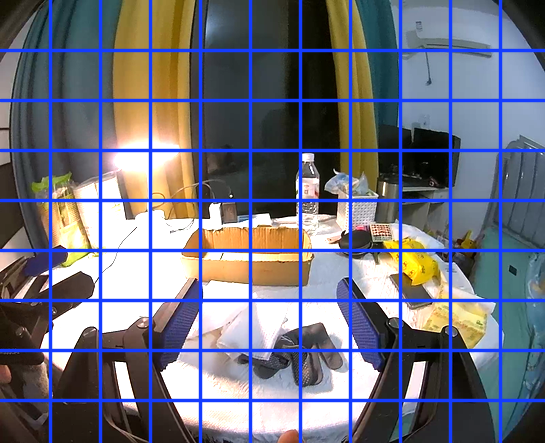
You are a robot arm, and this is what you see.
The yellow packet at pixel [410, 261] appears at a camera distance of 14.6 inches.
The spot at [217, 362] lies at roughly 9.7 inches from the camera.
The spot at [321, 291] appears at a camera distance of 15.0 inches.
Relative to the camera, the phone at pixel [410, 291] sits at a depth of 13.2 inches.
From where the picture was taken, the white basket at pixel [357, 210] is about 21.8 inches away.
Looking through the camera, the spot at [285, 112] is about 37.9 inches away.
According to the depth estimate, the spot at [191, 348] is 10.5 inches from the camera.
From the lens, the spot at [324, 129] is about 41.9 inches away.
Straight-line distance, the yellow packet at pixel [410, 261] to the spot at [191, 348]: 17.8 inches.
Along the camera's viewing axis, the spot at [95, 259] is 17.4 inches out.
